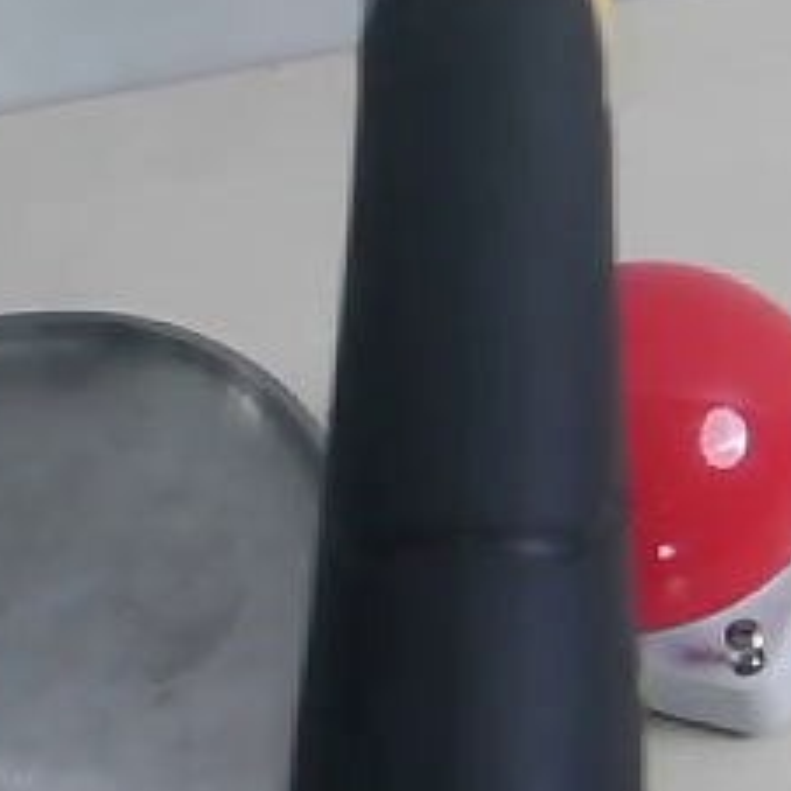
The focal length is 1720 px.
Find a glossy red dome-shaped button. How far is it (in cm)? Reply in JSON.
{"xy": [743, 428], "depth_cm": 34.9}
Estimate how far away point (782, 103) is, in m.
0.47
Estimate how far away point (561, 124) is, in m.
0.11
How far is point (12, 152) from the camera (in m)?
0.58
